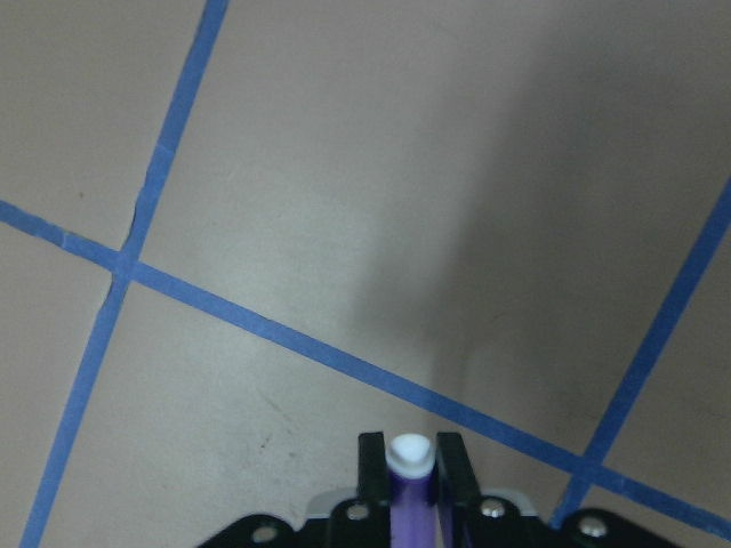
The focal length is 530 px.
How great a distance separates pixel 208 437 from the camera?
0.26m

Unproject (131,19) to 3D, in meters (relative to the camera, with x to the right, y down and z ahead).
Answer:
(-0.106, -0.115, 0.237)

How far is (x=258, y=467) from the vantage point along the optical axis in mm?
265

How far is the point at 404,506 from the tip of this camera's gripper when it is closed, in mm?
49

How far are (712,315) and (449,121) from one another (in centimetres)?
14.7

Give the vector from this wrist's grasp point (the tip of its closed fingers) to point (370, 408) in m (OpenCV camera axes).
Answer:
(-0.011, 0.006, 0.096)

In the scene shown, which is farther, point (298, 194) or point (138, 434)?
point (138, 434)

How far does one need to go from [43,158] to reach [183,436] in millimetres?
150

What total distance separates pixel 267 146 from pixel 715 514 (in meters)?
0.27

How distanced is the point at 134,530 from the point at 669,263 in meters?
0.29

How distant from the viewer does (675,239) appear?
9.23 inches

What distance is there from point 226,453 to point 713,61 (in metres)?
0.28

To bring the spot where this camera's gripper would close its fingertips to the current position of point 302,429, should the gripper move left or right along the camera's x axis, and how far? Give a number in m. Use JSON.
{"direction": "left", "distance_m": 0.045}

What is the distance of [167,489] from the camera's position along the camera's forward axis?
270 mm

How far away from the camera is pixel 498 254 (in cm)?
24.1

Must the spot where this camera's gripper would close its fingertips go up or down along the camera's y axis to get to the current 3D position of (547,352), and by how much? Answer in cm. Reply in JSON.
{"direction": "up", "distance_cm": 2.2}

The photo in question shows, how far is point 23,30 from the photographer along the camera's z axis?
0.24 meters

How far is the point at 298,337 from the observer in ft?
0.83

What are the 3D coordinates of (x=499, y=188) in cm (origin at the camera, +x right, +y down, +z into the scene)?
(5.9, -3.9, 23.7)

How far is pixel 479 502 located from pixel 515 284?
14.2 centimetres

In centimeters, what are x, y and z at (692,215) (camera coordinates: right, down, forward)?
(14.2, -2.7, 23.2)

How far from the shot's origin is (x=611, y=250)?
0.24 meters

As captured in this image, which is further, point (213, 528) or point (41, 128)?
point (213, 528)

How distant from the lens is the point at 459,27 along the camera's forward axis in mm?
228
